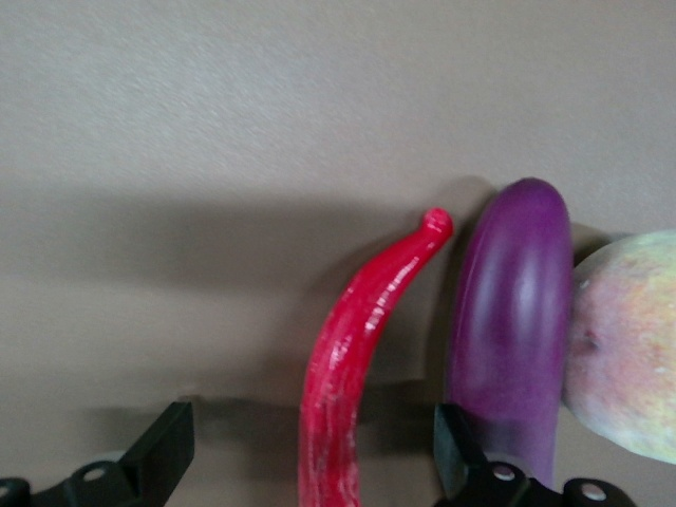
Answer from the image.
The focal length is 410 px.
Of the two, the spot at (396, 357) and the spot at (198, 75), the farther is the spot at (396, 357).
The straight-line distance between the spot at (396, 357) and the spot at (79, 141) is 0.131 metres.
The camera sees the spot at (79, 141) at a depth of 0.124 metres.
